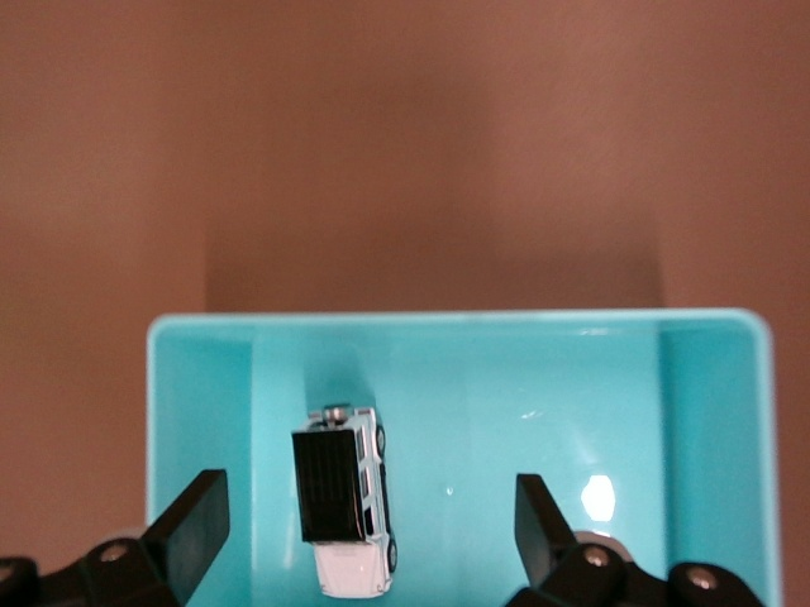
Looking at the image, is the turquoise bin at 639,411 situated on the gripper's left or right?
Right.
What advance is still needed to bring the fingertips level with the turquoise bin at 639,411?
Around 15.3 centimetres to go.
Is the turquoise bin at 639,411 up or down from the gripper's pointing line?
Move down.
